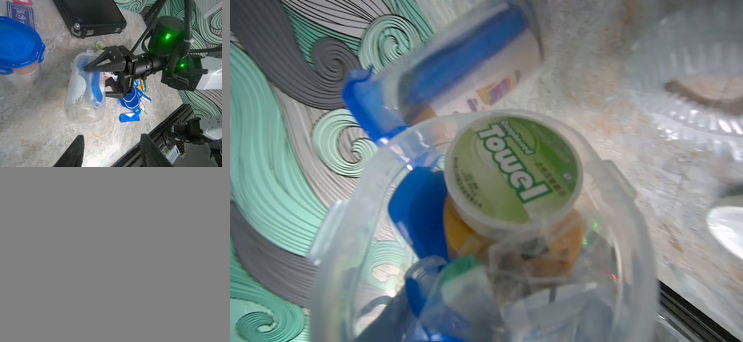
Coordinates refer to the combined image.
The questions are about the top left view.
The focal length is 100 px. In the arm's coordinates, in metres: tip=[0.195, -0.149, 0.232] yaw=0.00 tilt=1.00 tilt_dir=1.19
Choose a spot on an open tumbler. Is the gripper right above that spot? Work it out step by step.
Open tumbler: at (83, 99)
Where the gripper would land: (72, 132)
Error right in the picture ≈ -0.018 m (measured parallel to the ground, though from here the point appears right of the landing spot)
Error up in the picture ≈ 0.048 m
Picture right, in the arm's axes = (cos(yaw), sin(yaw)) = (cos(0.00), sin(0.00)) = (1.000, 0.000)
Picture up, in the arm's axes = (-sin(yaw), cos(yaw)) = (0.000, 1.000)
Move = error right × picture right + error up × picture up = -0.018 × (1.000, 0.000) + 0.048 × (0.000, 1.000) = (-0.018, 0.048) m
Goal = tip + move = (0.195, -0.149) + (-0.018, 0.048) = (0.177, -0.101) m
Distance to move = √((-0.018)² + 0.048²) = 0.051 m
Lined up (within 0.02 m)? 0.051 ≥ 0.02, so no
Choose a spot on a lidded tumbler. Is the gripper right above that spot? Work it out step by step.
Lidded tumbler: at (5, 43)
Where the gripper would land: (72, 132)
Error right in the picture ≈ -0.140 m
Error up in the picture ≈ 0.120 m
Picture right, in the arm's axes = (cos(yaw), sin(yaw)) = (cos(0.00), sin(0.00)) = (1.000, 0.000)
Picture up, in the arm's axes = (-sin(yaw), cos(yaw)) = (0.000, 1.000)
Move = error right × picture right + error up × picture up = -0.140 × (1.000, 0.000) + 0.120 × (0.000, 1.000) = (-0.140, 0.120) m
Goal = tip + move = (0.195, -0.149) + (-0.140, 0.120) = (0.055, -0.029) m
Distance to move = √((-0.140)² + 0.120²) = 0.184 m
Lined up (within 0.02 m)? 0.184 ≥ 0.02, so no
